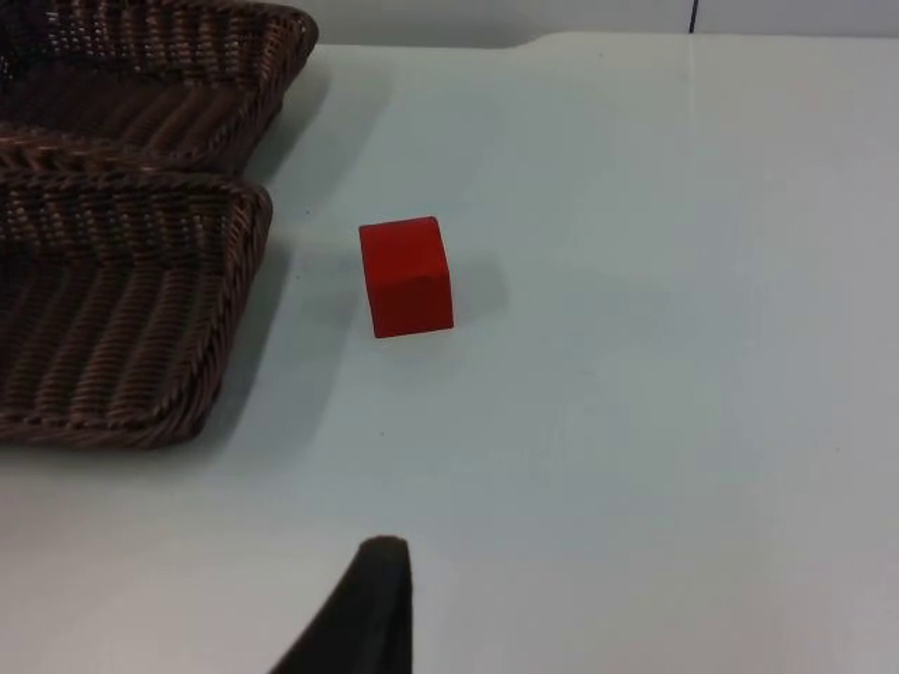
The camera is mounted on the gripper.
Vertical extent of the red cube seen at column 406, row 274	0.05 m.
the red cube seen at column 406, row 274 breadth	0.05 m.
